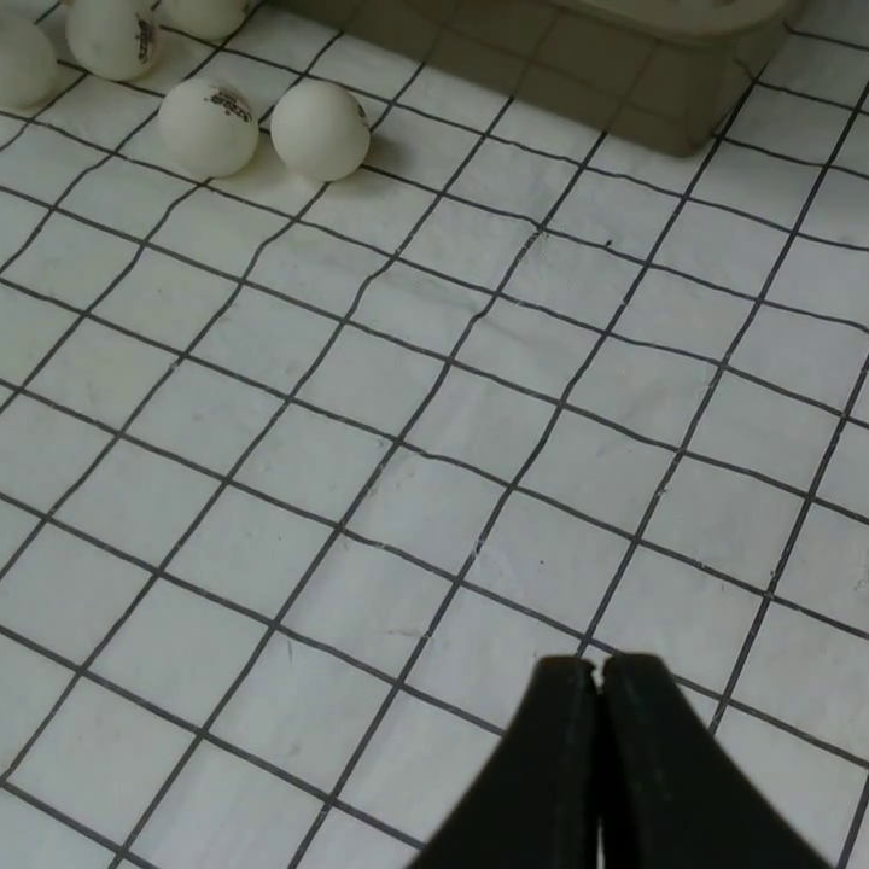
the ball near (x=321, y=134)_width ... 4.1 cm.
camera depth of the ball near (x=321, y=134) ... 45.9 cm.
